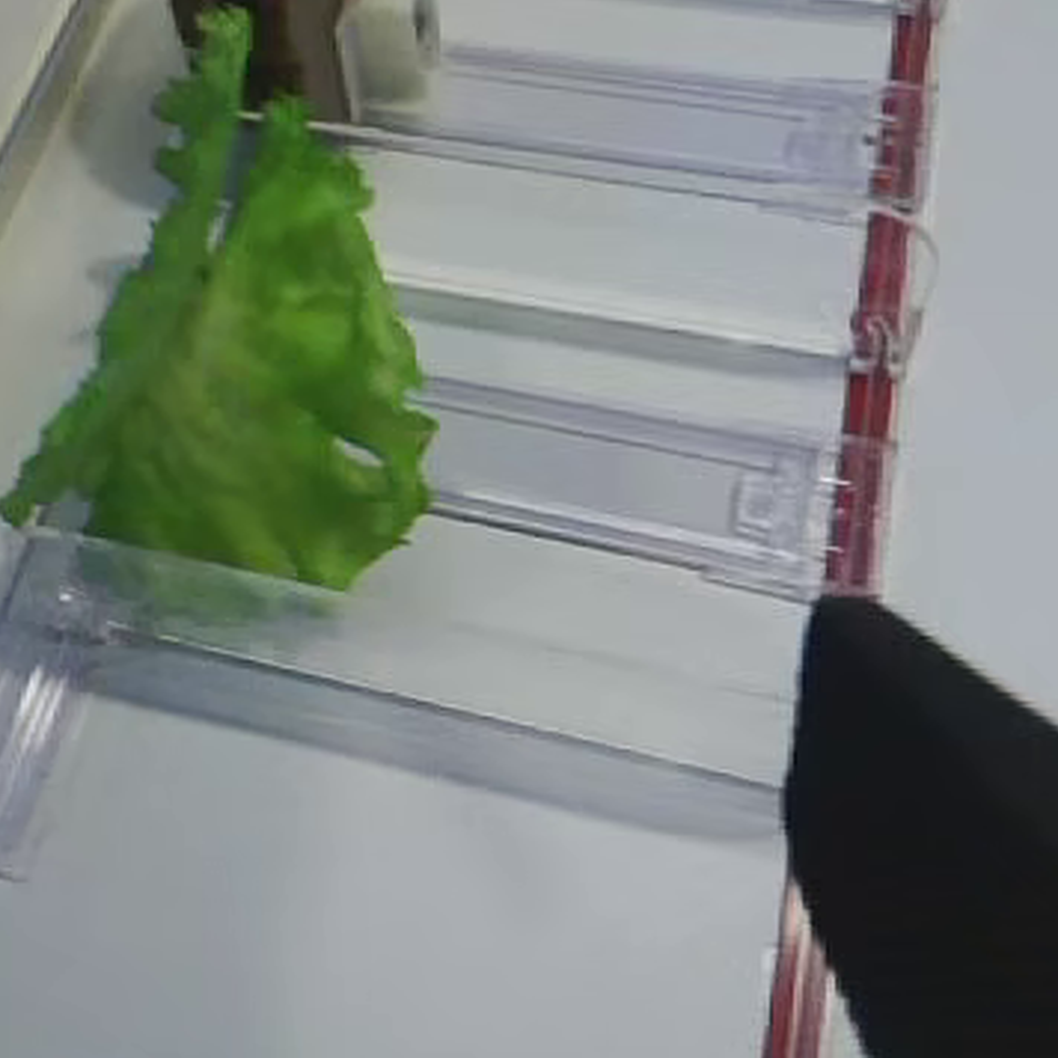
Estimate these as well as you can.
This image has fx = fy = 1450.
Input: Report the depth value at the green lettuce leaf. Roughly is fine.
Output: roughly 29 cm
